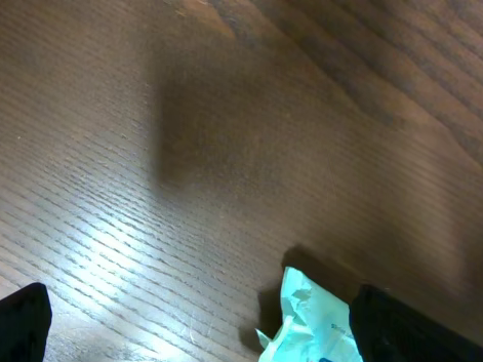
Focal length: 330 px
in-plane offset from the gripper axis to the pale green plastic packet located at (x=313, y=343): right 0.063 metres and down 0.084 metres
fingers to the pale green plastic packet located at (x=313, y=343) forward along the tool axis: 0.053 metres
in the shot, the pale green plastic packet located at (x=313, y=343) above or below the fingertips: below
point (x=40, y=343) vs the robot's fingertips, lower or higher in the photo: lower
